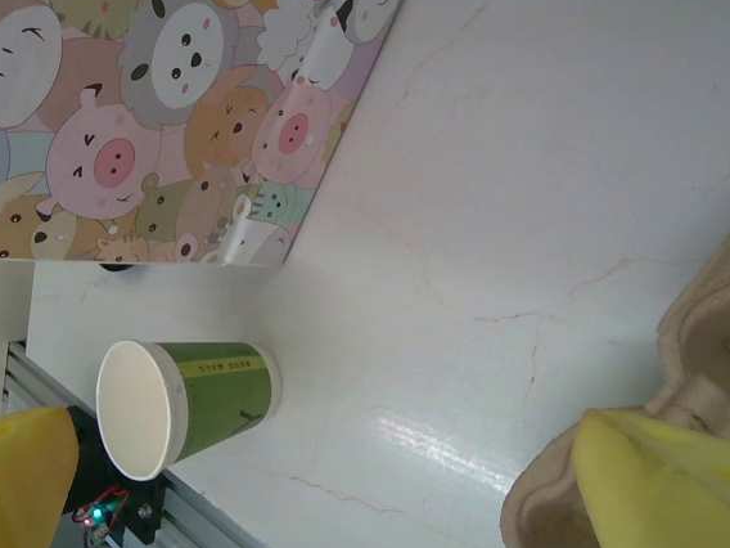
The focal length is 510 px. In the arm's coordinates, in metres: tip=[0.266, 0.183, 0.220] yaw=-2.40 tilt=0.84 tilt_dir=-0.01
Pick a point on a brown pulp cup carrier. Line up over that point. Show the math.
Brown pulp cup carrier: pixel (544, 520)
Going straight down, the gripper lands at: (581, 344)
Offset right in the image: about -0.011 m
Offset up in the image: about -0.080 m
Image right, in the arm's axes = (cos(yaw), sin(yaw)) = (cos(-2.40), sin(-2.40)) = (-0.737, -0.675)
Image up, in the arm's axes = (-sin(yaw), cos(yaw)) = (0.675, -0.737)
Move = offset right * image right + offset up * image up = -0.011 * (-0.737, -0.675) + (-0.080) * (0.675, -0.737) = (-0.046, 0.066) m
Target = tip + move = (0.266, 0.183) + (-0.046, 0.066) = (0.220, 0.249) m
Length of the move = sqrt((-0.046)^2 + 0.066^2) = 0.080 m
Lined up before the move (within 0.02 m)? 0.080 >= 0.02, so no
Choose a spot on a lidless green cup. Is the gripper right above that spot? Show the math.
Lidless green cup: pixel (172, 400)
Going straight down, the gripper lands at: (581, 344)
Offset right in the image: about -0.199 m
Offset up in the image: about -0.041 m
Image right, in the arm's axes = (cos(yaw), sin(yaw)) = (cos(-2.40), sin(-2.40)) = (-0.737, -0.675)
Image up, in the arm's axes = (-sin(yaw), cos(yaw)) = (0.675, -0.737)
Move = offset right * image right + offset up * image up = -0.199 * (-0.737, -0.675) + (-0.041) * (0.675, -0.737) = (0.119, 0.165) m
Target = tip + move = (0.266, 0.183) + (0.119, 0.165) = (0.385, 0.348) m
Length of the move = sqrt(0.119^2 + 0.165^2) = 0.203 m
Lined up (within 0.02 m)? 0.203 >= 0.02, so no
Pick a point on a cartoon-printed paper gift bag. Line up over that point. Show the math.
Cartoon-printed paper gift bag: pixel (133, 104)
Going straight down, the gripper lands at: (581, 344)
Offset right in the image: about -0.156 m
Offset up in the image: about 0.112 m
Image right, in the arm's axes = (cos(yaw), sin(yaw)) = (cos(-2.40), sin(-2.40)) = (-0.737, -0.675)
Image up, in the arm's axes = (-sin(yaw), cos(yaw)) = (0.675, -0.737)
Move = offset right * image right + offset up * image up = -0.156 * (-0.737, -0.675) + 0.112 * (0.675, -0.737) = (0.191, 0.023) m
Target = tip + move = (0.266, 0.183) + (0.191, 0.023) = (0.457, 0.206) m
Length of the move = sqrt(0.191^2 + 0.023^2) = 0.192 m
Lined up before the move (within 0.02 m)? 0.192 >= 0.02, so no
